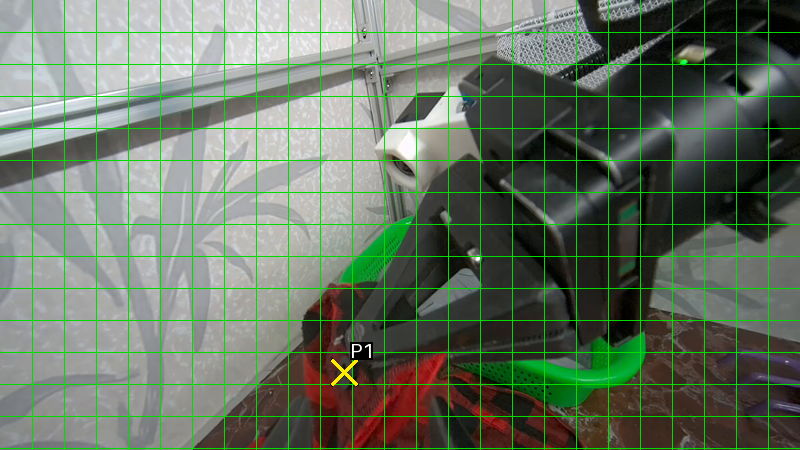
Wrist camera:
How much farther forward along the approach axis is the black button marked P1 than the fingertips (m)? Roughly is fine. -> 0.03
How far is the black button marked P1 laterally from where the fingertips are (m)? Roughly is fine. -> 0.01 to the left
